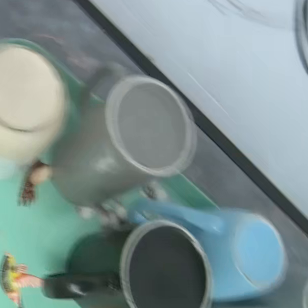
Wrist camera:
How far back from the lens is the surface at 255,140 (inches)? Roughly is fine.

21 in.

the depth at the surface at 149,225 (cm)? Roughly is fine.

28 cm.

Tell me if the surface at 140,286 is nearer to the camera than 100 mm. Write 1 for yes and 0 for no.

0

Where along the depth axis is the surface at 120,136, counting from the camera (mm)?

265 mm.

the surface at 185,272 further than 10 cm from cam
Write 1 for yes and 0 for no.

1

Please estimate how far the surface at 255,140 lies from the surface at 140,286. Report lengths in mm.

317 mm.

